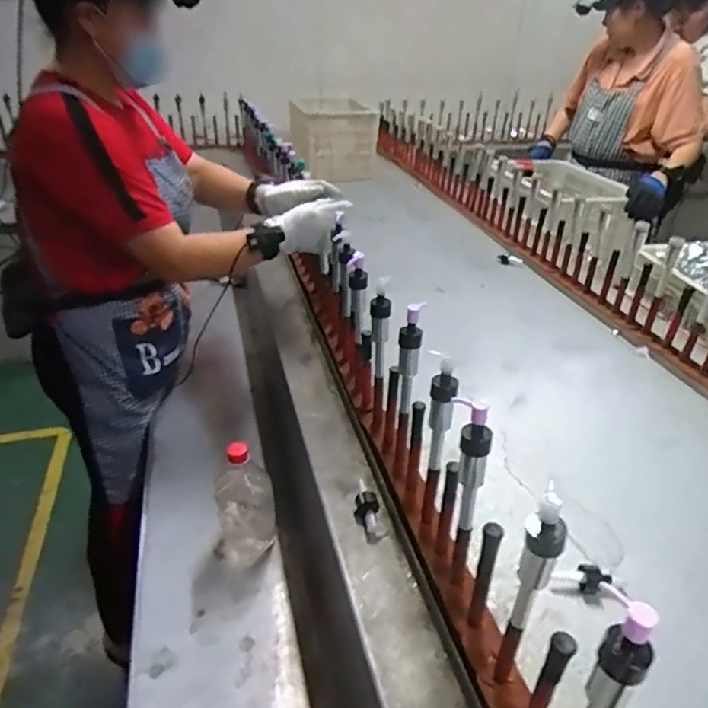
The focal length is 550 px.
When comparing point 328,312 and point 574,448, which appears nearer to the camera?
point 574,448

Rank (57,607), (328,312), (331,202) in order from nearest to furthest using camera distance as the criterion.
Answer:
1. (331,202)
2. (328,312)
3. (57,607)

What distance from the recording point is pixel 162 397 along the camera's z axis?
1153 mm

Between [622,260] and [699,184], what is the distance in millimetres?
1638

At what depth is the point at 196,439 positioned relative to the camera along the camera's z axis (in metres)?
1.106

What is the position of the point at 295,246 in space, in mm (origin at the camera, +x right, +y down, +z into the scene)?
(-110, -203, 1043)

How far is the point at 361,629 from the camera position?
1.975 ft

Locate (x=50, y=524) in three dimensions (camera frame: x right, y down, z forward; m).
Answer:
(-0.878, 0.495, 1.600)

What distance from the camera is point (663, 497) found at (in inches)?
32.34

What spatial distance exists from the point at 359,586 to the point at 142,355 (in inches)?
25.49

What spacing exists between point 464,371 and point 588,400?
228 millimetres

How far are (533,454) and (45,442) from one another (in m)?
1.735

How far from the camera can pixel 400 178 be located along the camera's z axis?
77.74 inches

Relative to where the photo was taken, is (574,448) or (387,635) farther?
(574,448)

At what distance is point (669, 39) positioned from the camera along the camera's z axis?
169.7cm

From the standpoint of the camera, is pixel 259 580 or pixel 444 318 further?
pixel 444 318

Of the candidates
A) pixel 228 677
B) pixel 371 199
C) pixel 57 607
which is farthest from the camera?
pixel 371 199

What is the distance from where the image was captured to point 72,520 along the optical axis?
5.204ft

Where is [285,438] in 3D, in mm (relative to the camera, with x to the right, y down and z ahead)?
(-133, 166, 1082)

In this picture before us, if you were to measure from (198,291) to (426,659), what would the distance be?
111.8cm

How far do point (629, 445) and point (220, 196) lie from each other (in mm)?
991

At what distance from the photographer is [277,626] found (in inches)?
30.89

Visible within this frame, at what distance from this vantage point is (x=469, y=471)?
0.550m
